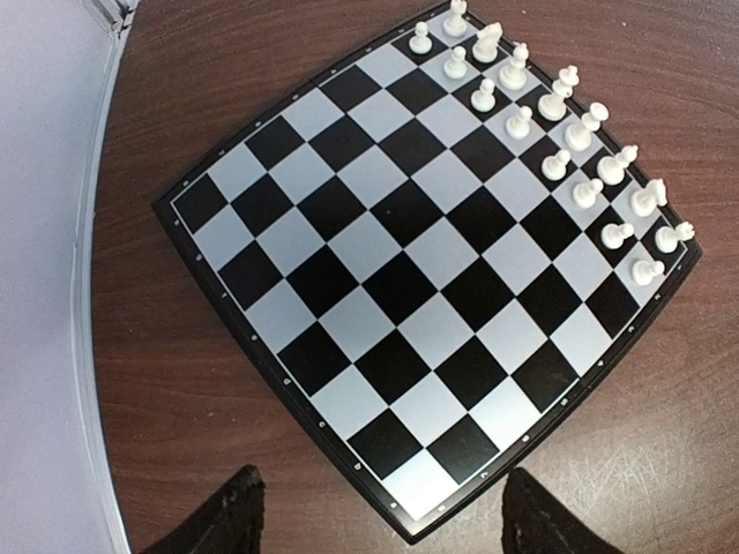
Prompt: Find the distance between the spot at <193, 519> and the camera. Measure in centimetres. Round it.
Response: 6 cm

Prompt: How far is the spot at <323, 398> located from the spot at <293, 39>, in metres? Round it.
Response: 0.27 m

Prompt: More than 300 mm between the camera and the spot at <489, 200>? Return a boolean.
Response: false

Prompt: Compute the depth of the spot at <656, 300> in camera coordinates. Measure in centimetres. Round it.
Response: 21 cm

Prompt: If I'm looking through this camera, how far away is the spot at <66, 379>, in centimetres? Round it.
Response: 23 cm

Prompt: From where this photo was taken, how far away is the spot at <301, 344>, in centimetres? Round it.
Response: 22 cm

